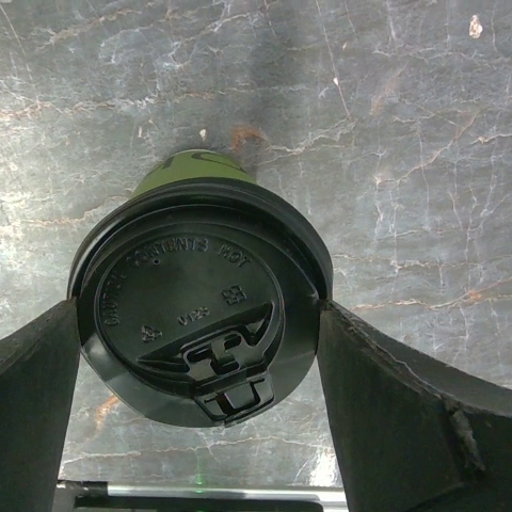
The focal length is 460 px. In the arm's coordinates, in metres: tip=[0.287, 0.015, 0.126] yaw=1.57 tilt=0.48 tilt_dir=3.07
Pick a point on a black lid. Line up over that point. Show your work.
Black lid: pixel (201, 272)
Going straight down, the gripper lands at: (198, 309)
Error right in the picture ≈ 0.001 m
Error up in the picture ≈ 0.014 m
Picture right, in the arm's axes = (cos(yaw), sin(yaw)) = (cos(1.57), sin(1.57)) = (0.001, 1.000)
Picture up, in the arm's axes = (-sin(yaw), cos(yaw)) = (-1.000, 0.001)
Move = error right × picture right + error up × picture up = 0.001 × (0.001, 1.000) + 0.014 × (-1.000, 0.001) = (-0.014, 0.001) m
New position = tip + move = (0.287, 0.015) + (-0.014, 0.001) = (0.273, 0.016) m
Length of the move = √((-0.014)² + 0.001²) = 0.014 m
Lined up to begin with (within 0.02 m)? 0.014 < 0.02, so yes
